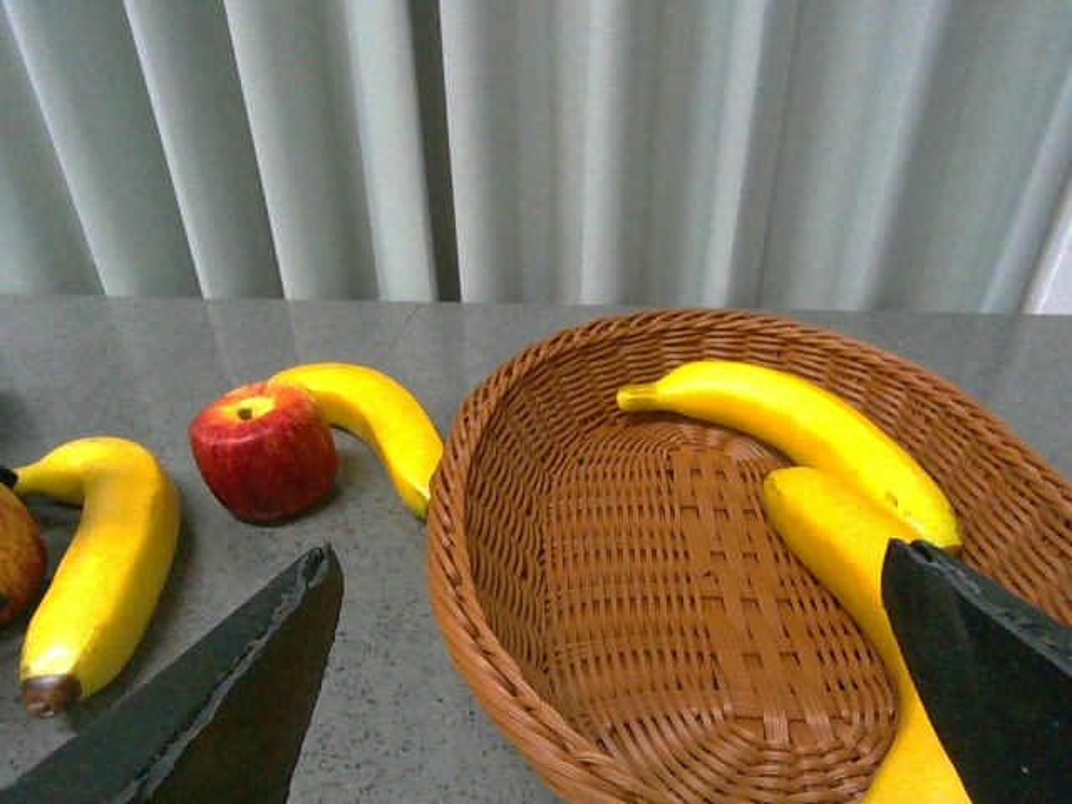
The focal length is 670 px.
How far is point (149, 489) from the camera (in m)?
0.32
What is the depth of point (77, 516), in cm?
35.0
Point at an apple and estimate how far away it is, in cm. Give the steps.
Position in the image: (262, 444)
Edges: (234, 389), (296, 514)
Size in the image = √((296 - 234)² + (514 - 389)²) = 140 px
True size ≈ 7.4 cm
Depth = focal length · true size / size in the image = 670 · 7.4 / 140 = 35.4 cm
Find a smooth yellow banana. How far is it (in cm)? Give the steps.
Position in the image: (764, 402)
Edges: (667, 374), (944, 494)
Size in the image = √((944 - 667)² + (494 - 374)²) = 302 px
True size ≈ 15.5 cm
Depth = focal length · true size / size in the image = 670 · 15.5 / 302 = 34.4 cm
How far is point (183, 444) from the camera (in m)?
0.41
